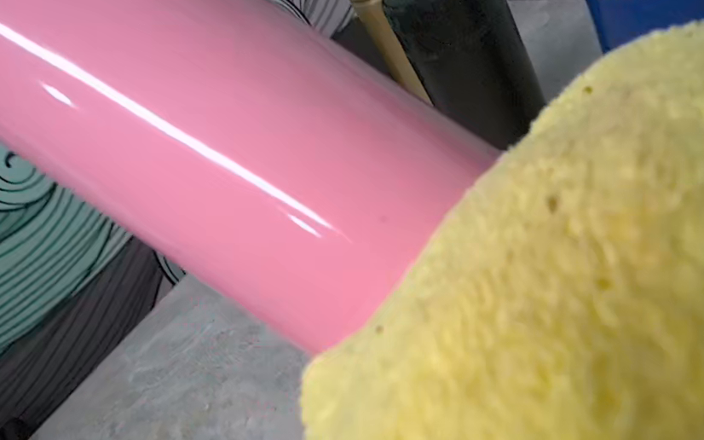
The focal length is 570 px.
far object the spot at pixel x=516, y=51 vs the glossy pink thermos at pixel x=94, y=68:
spot at pixel x=516, y=51
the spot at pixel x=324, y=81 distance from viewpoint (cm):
11.6
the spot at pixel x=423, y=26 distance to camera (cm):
29.8
